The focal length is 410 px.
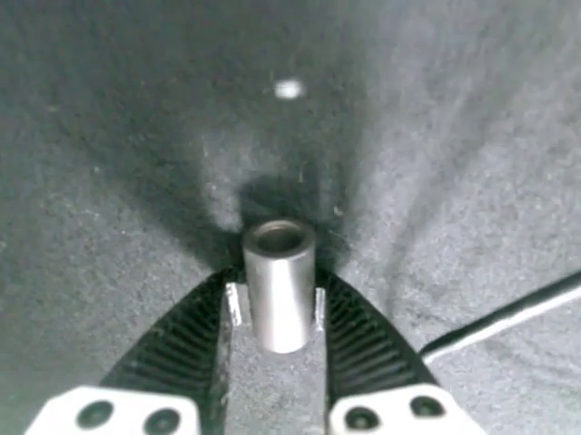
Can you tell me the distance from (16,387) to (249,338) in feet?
0.400

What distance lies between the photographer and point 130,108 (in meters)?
0.109

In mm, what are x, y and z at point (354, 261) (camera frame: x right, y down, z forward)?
(18, 14, 133)

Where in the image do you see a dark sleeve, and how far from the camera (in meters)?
[277, 281], 0.111 meters

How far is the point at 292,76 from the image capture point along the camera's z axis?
0.101m

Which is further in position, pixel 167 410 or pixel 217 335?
pixel 217 335

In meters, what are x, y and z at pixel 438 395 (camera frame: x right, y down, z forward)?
(0.026, 0.034, 0.078)

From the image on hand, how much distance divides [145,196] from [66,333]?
0.082 meters

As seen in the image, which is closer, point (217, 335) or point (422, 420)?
point (422, 420)

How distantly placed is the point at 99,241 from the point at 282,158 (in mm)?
70

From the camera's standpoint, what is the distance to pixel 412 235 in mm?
126

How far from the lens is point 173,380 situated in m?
0.084

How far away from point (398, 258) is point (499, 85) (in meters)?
0.058

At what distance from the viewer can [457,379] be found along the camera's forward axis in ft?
0.539

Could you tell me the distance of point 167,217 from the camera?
0.129 metres

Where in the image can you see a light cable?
(508, 313)

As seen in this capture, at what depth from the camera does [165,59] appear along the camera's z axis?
0.101 meters

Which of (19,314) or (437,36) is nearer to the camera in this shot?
(437,36)

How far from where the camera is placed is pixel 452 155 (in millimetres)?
109
